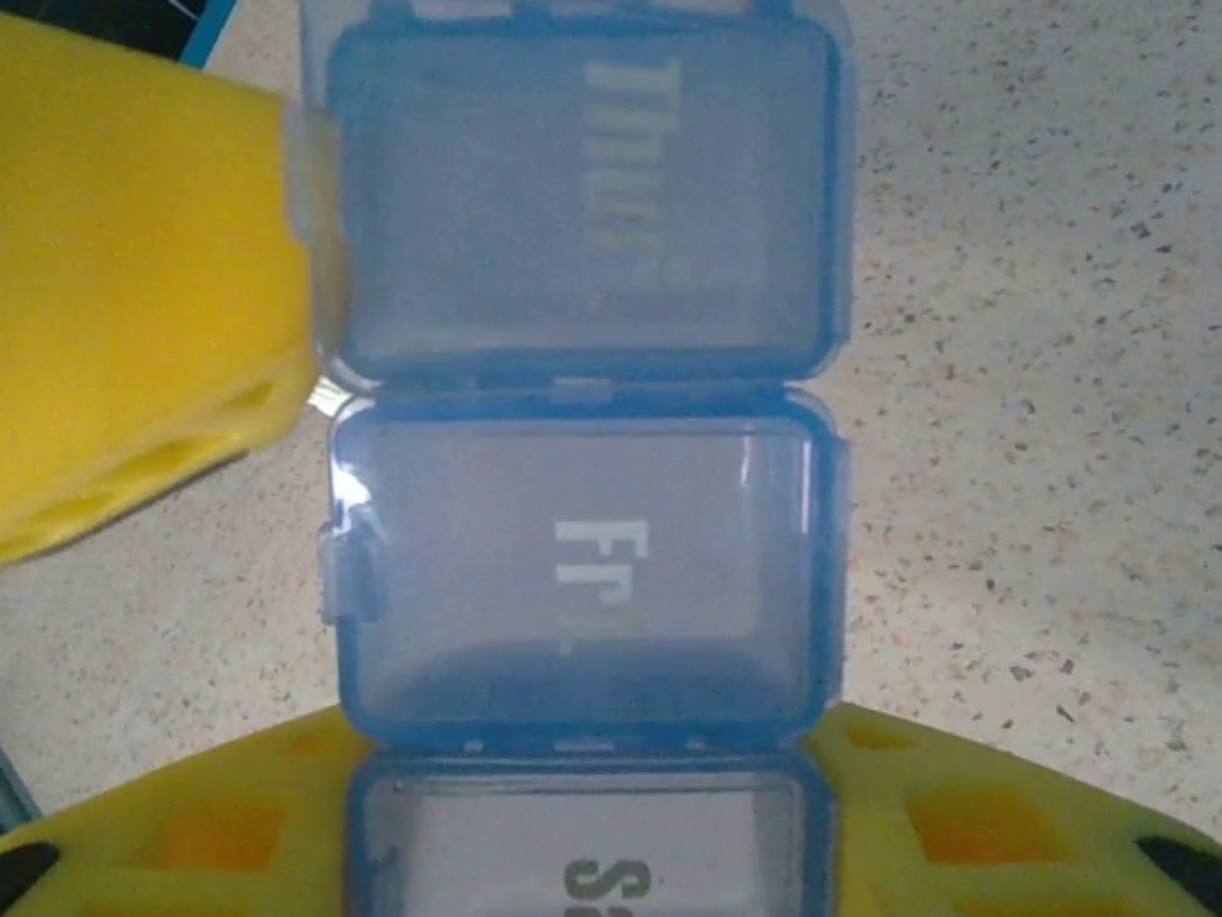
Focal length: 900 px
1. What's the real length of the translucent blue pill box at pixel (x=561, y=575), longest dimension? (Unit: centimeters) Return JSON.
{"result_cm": 4.1}
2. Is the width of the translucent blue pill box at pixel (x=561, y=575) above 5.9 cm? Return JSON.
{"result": false}
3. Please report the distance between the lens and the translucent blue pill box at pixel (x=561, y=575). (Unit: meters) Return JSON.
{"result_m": 0.069}
